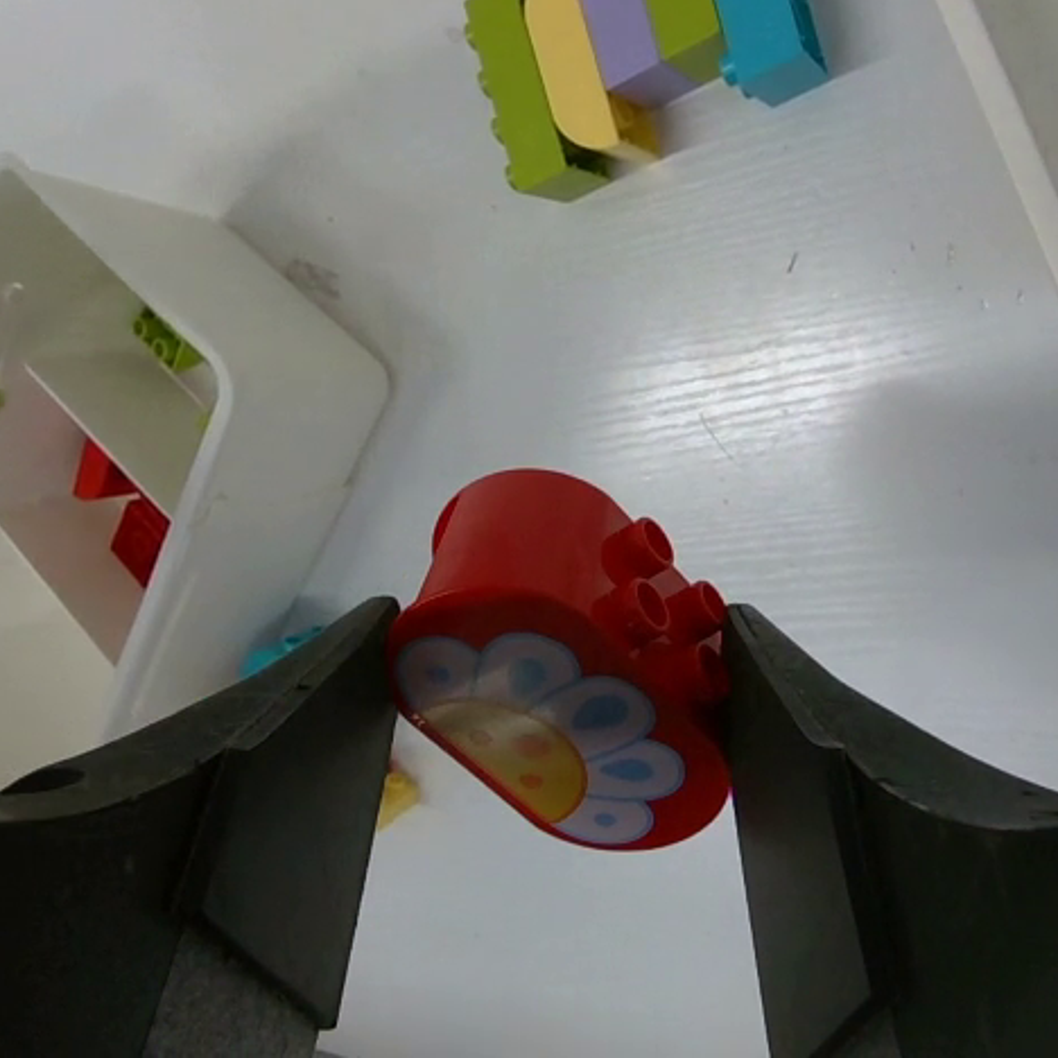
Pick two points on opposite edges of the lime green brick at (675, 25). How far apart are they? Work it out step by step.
Physical size ~ 1.9 cm
Endpoints: (653, 32), (717, 15)
Apparent size = sqrt((717 - 653)**2 + (32 - 15)**2) = 66 px
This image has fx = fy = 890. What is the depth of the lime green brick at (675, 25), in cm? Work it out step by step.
Distance from the camera = focal length * physical size / apparent size = 890 * 1.9 / 66 = 25.6 cm
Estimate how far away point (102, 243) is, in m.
0.29
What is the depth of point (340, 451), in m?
0.35
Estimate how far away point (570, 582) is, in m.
0.13
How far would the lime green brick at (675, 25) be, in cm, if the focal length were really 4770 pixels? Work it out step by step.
Distance from the camera = focal length * physical size / apparent size = 4770 * 1.9 / 66 = 137.3 cm
